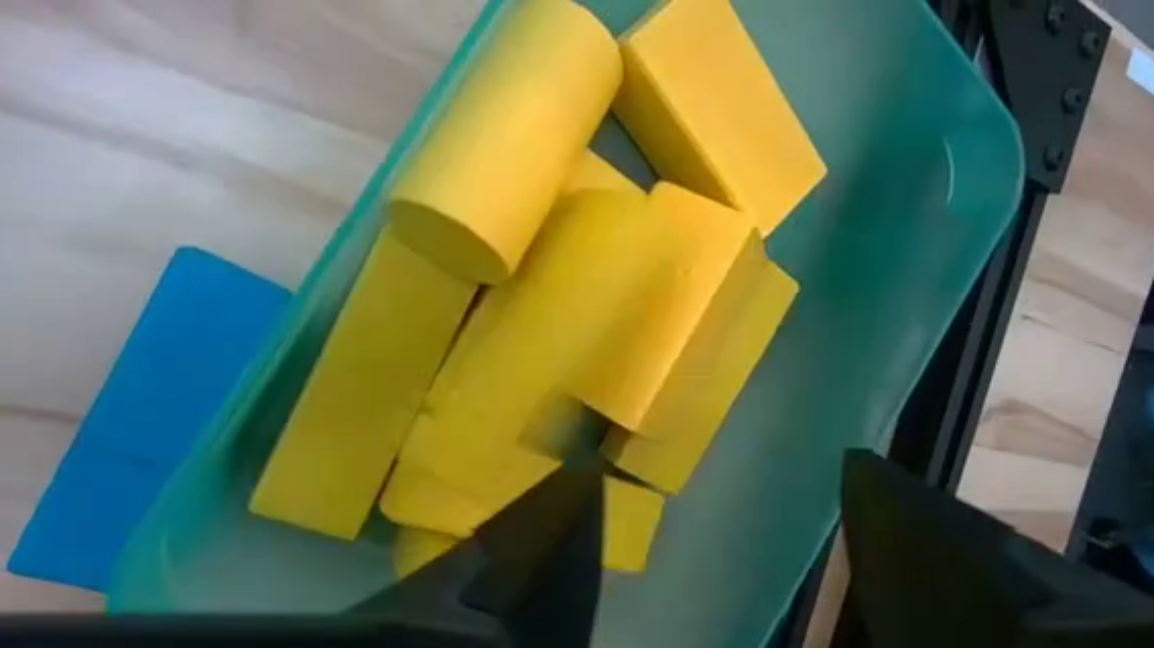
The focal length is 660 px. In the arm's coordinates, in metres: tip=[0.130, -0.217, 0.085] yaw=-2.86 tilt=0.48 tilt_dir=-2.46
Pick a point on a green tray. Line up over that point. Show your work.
Green tray: pixel (882, 244)
Where the gripper would land: (599, 408)
Gap right in the image ≈ 0.092 m
Gap up in the image ≈ 0.039 m
Image right, in the arm's axes = (cos(yaw), sin(yaw)) = (cos(-2.86), sin(-2.86)) = (-0.961, -0.278)
Image up, in the arm's axes = (-sin(yaw), cos(yaw)) = (0.278, -0.961)
Move = gap right * image right + gap up * image up = 0.092 * (-0.961, -0.278) + 0.039 * (0.278, -0.961) = (-0.078, -0.063) m
Target = tip + move = (0.130, -0.217) + (-0.078, -0.063) = (0.052, -0.280) m
Length of the move = sqrt((-0.078)^2 + (-0.063)^2) = 0.100 m
Lined up to begin with (within 0.02 m)? 0.100 >= 0.02, so no
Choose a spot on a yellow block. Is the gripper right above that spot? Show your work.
Yellow block: pixel (701, 108)
Where the gripper would land: (599, 408)
Gap right in the image ≈ 0.029 m
Gap up in the image ≈ 0.072 m
Image right, in the arm's axes = (cos(yaw), sin(yaw)) = (cos(-2.86), sin(-2.86)) = (-0.961, -0.278)
Image up, in the arm's axes = (-sin(yaw), cos(yaw)) = (0.278, -0.961)
Move = gap right * image right + gap up * image up = 0.029 * (-0.961, -0.278) + 0.072 * (0.278, -0.961) = (-0.008, -0.077) m
Target = tip + move = (0.130, -0.217) + (-0.008, -0.077) = (0.122, -0.294) m
Length of the move = sqrt((-0.008)^2 + (-0.077)^2) = 0.077 m
Lined up (within 0.02 m)? 0.077 >= 0.02, so no
